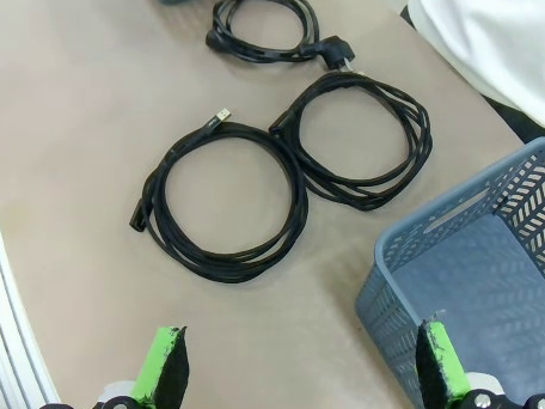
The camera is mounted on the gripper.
between the point at <53, 295> and the point at <427, 193> which is further from camera
a. the point at <427, 193> b. the point at <53, 295>

a

distance from camera to the point at <455, 14>?
a. 14 inches b. 7 inches c. 20 inches d. 10 inches

c

Camera distance of the point at <191, 170>?
a. 12 inches b. 18 inches

b

How far back from the lens is the point at <230, 121>?
a. 4 inches b. 19 inches c. 9 inches d. 2 inches

b

From where this photo was taken, how far away is the point at <178, 276>?
a. 16 inches b. 39 inches c. 25 inches

a

In this picture, how far from the camera is the point at <200, 130>?
a. 127 inches b. 18 inches c. 66 inches d. 35 inches

b

How far is the point at <178, 276> from the point at <230, 121>?
a. 5 inches b. 7 inches

b

I'm wondering how far the point at <191, 170> is from the point at <53, 295>.
a. 4 inches b. 2 inches c. 8 inches d. 17 inches

c

